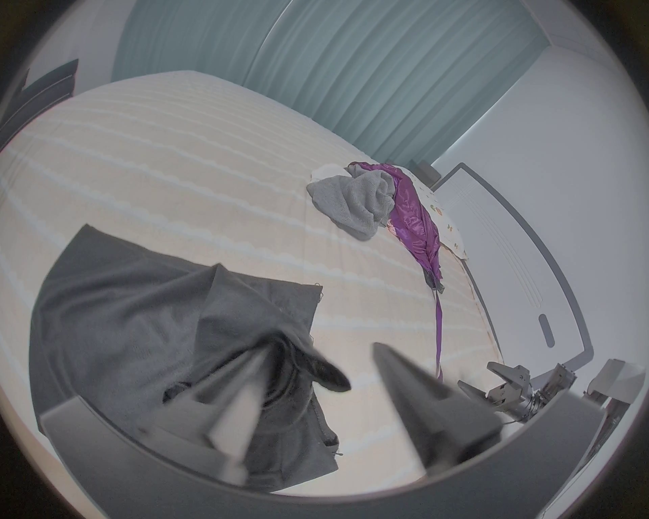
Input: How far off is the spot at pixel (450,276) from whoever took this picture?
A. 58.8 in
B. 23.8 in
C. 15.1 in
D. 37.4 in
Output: B
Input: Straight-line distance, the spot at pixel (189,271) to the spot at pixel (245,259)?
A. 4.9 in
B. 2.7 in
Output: B
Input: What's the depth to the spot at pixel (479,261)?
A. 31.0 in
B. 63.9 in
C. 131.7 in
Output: A
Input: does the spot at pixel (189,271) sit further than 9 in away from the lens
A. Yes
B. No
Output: B
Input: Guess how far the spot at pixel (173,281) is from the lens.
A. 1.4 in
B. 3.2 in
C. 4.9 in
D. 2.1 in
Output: C
